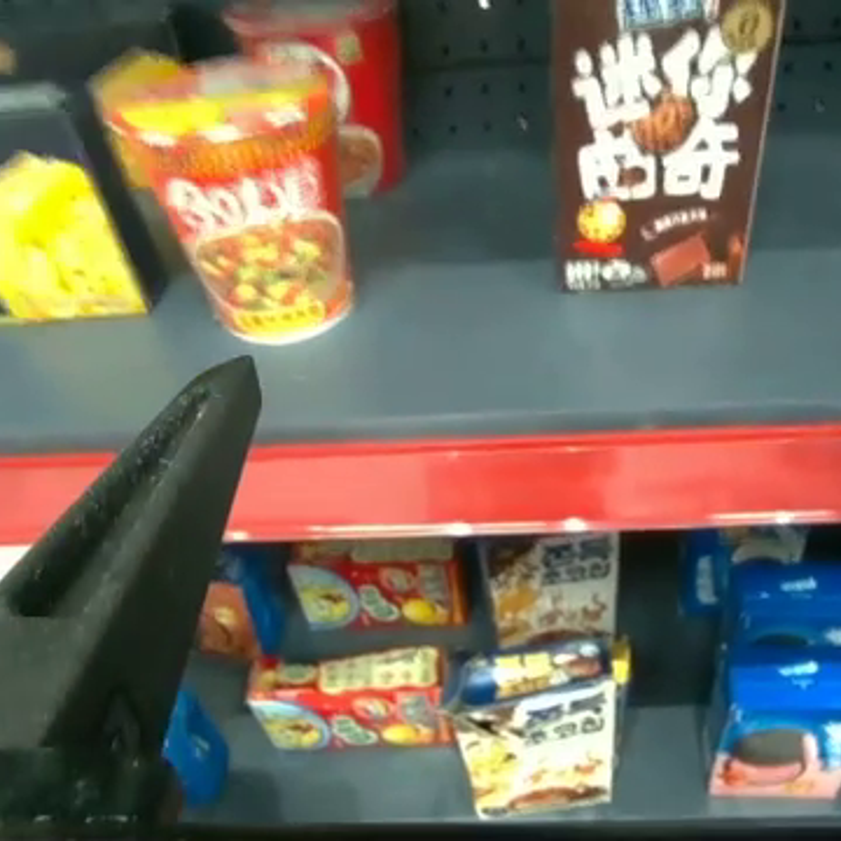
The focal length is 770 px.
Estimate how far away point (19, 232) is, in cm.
36.3
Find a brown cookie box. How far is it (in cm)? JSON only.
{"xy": [666, 141], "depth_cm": 32.7}
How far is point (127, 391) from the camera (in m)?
0.347
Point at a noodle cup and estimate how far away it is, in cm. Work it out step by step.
Location: (253, 190)
Endpoints: (201, 65), (337, 321)
Size in pixels = sqrt((337 - 201)**2 + (321 - 65)**2) = 290 px
Physical size ~ 12.6 cm
Distance = focal length * physical size / size in pixels = 770 * 12.6 / 290 = 33.5 cm
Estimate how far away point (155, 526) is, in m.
0.090
